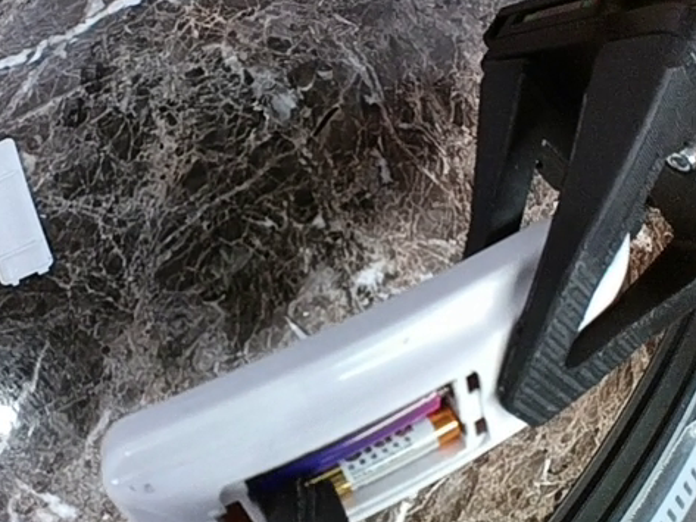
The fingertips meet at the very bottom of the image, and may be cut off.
Would moving the gripper 4 cm in its pointing direction leave it still before the small white cover located at (12, 231)?
A: Yes B: No
Answer: A
For the next grasp on the small white cover located at (12, 231), shift left or shift right?
A: right B: left
Answer: B
tell me up or down in the wrist image to point at the small white cover located at (12, 231)
A: up B: down
Answer: A
